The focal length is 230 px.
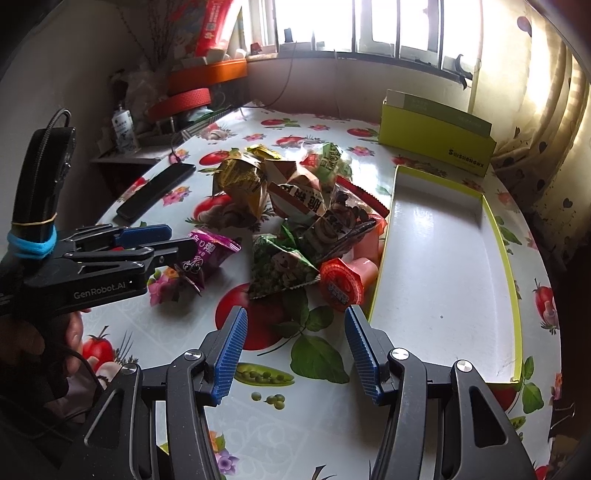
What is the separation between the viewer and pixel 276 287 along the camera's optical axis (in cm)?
19.6

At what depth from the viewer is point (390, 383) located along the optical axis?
0.07 metres

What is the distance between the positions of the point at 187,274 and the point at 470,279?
292 millimetres

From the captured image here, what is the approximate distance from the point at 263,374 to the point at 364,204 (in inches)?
6.59

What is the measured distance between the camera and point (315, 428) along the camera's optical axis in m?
0.12

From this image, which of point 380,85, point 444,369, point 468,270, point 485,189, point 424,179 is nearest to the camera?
point 444,369

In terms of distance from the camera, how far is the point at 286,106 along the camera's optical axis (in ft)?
2.35

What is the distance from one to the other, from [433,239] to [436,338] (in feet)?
0.41

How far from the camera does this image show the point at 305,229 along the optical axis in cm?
25.9

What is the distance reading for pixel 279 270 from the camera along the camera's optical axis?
195 millimetres

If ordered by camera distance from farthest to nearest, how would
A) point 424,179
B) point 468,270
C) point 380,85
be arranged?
point 380,85, point 424,179, point 468,270

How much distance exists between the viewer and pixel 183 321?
185 mm

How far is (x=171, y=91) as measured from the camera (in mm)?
609

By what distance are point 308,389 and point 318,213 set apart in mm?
170

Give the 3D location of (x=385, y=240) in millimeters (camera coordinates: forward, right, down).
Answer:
(200, 84, -10)

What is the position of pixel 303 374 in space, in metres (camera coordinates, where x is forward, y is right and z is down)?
(0.154, 0.006, 0.094)

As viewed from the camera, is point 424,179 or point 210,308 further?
point 424,179

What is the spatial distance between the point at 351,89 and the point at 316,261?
68.1cm

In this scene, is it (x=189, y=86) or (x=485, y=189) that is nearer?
(x=485, y=189)

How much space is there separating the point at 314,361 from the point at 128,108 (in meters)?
0.96

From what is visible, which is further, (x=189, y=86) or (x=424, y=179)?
(x=189, y=86)

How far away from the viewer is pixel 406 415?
46 mm

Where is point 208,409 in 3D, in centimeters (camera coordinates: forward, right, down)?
(13.3, -6.6, 12.0)
